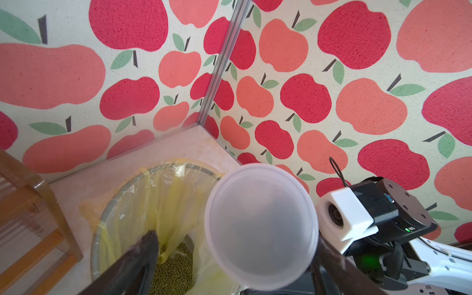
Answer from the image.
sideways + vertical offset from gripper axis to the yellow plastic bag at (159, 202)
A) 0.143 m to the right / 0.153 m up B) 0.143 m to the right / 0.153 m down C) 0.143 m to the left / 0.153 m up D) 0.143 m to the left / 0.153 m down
D
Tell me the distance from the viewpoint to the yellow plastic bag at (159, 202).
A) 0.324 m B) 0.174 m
A
